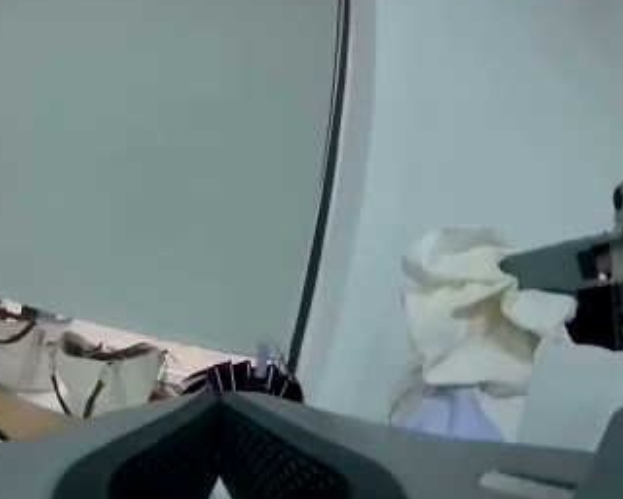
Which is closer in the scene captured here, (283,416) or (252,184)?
(283,416)

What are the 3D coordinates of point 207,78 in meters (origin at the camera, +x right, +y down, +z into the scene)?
(-0.257, -0.469, 0.700)

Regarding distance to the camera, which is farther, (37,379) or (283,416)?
(37,379)

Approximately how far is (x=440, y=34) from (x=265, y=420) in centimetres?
87.8

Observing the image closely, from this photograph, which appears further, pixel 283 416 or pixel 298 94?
pixel 298 94

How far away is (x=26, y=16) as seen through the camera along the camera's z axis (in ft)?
1.772

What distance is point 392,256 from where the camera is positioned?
652mm

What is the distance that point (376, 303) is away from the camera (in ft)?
2.143

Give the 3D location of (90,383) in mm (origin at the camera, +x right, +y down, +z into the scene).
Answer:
(-503, 330, 530)

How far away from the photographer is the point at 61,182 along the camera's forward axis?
0.640m

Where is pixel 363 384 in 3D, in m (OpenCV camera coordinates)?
(0.131, 0.312, 0.677)

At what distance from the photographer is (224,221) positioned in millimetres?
744

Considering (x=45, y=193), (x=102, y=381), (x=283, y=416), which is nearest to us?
(x=283, y=416)

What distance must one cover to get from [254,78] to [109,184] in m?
0.496

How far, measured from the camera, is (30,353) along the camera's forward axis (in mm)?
561

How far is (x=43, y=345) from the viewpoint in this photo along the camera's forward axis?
576mm

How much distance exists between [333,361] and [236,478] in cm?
58.5

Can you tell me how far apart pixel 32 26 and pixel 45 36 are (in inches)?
3.82

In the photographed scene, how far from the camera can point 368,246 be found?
0.635 meters

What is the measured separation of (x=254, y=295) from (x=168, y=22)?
83.3 cm

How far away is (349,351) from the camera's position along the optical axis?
2.133ft

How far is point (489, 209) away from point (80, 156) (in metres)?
1.087

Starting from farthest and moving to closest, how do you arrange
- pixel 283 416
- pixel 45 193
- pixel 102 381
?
pixel 45 193 > pixel 102 381 > pixel 283 416
